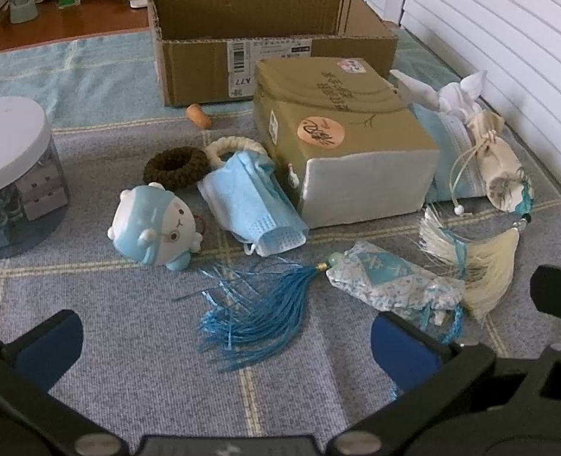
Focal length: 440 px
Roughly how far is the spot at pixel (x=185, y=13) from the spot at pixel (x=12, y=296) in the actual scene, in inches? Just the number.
13.7

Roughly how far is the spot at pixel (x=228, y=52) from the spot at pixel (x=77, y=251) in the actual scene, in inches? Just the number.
8.1

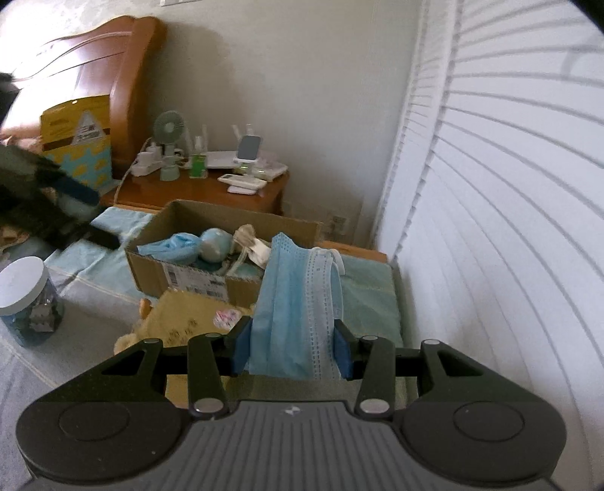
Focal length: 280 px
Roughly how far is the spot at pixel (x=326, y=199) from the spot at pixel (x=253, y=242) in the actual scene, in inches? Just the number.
26.8

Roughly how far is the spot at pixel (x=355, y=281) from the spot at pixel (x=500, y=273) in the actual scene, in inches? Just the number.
9.3

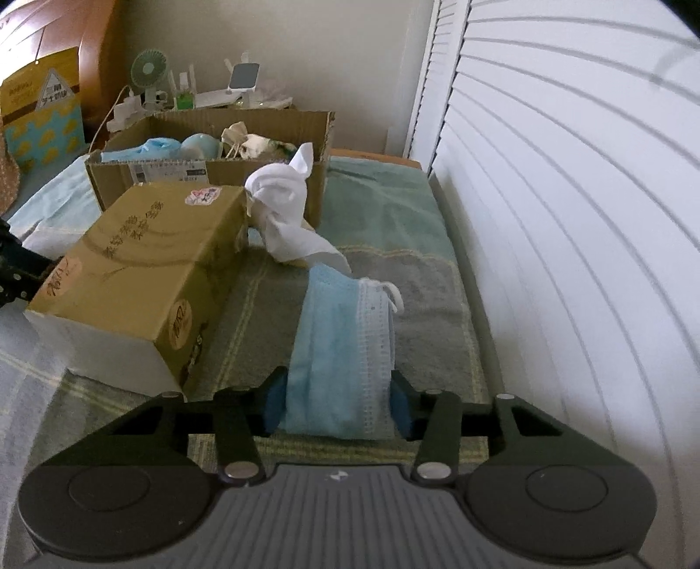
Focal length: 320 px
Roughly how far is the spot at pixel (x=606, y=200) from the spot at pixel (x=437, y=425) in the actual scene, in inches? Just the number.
5.2

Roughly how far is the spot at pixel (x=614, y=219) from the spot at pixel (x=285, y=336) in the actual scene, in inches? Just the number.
7.3

